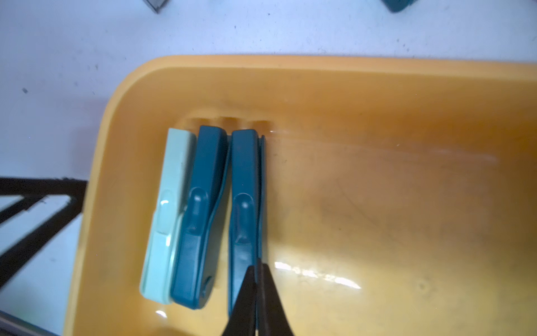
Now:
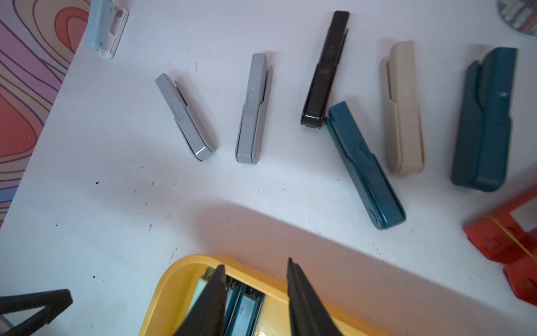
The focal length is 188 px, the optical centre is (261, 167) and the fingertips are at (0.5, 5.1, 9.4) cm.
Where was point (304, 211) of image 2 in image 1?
[301, 32]
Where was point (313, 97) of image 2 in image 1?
out of view
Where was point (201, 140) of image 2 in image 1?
out of view
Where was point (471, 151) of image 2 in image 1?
out of view
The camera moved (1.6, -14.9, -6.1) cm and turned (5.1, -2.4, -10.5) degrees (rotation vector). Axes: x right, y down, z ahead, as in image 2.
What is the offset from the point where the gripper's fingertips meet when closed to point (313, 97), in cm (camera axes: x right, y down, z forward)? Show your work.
Same point in image 1: out of view, so can't triangulate
Estimated depth: about 24.0 cm
Right of the camera: about 6.7 cm
Down from the camera: about -8.3 cm
Offset = (right, down, depth) - fingertips = (6.7, -8.3, 24.0) - (0.5, 5.1, 9.4) = (6.2, -13.4, 14.6) cm
Between the fingers? no
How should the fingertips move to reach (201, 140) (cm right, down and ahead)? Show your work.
Same point in image 1: out of view, so can't triangulate
Estimated depth: about 26.5 cm
Right of the camera: about -8.4 cm
Down from the camera: about -3.5 cm
Offset = (right, down, depth) - fingertips = (-8.4, -3.5, 26.5) - (0.5, 5.1, 9.4) = (-8.9, -8.6, 17.1) cm
Between the fingers? no
